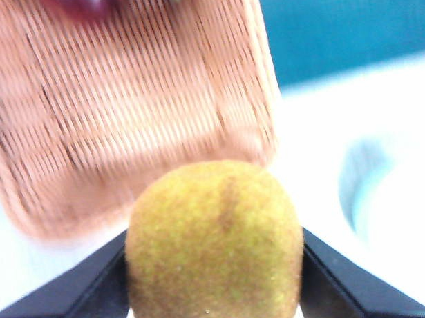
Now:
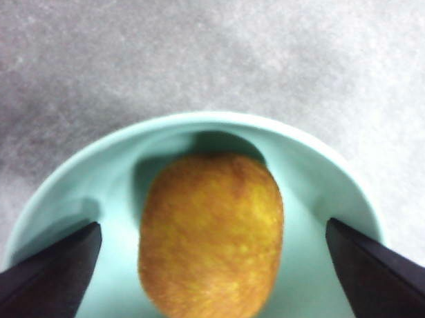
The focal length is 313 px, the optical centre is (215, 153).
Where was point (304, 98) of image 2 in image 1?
out of view
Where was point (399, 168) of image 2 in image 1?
out of view
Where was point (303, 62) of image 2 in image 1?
out of view
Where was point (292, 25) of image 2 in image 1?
out of view
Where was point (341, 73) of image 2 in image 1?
out of view
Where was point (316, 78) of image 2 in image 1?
out of view
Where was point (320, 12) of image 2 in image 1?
out of view
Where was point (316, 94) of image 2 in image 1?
out of view
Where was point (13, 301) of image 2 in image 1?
on the gripper
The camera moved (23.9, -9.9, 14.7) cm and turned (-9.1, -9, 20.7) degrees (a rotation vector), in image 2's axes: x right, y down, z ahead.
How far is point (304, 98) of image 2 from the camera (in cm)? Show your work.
In image 1: out of view, so can't triangulate
Depth by eye ≈ 15.3 cm
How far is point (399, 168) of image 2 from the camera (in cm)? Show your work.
In image 1: out of view, so can't triangulate
Depth by eye ≈ 16.8 cm
